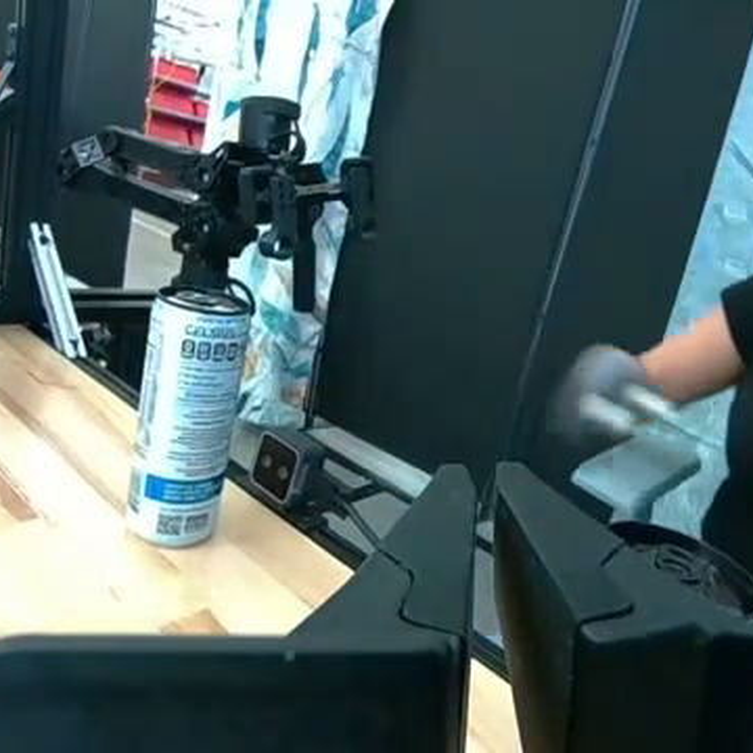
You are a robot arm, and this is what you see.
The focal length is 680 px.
Operator: To approach the black post at 38,143 from the side away from the can at 199,316, do I come in from the right or left, in the camera view?
Robot: left
Operator: If the aim is to nudge the can at 199,316 so it ends up nearer the black post at 38,143, should the gripper contact the can at 199,316 on its right or left side from the camera's perspective?
Robot: right
Operator: Scanning this photo from top to bottom, which of the can at 199,316 or the black post at 38,143 do you reach last?
Robot: the can
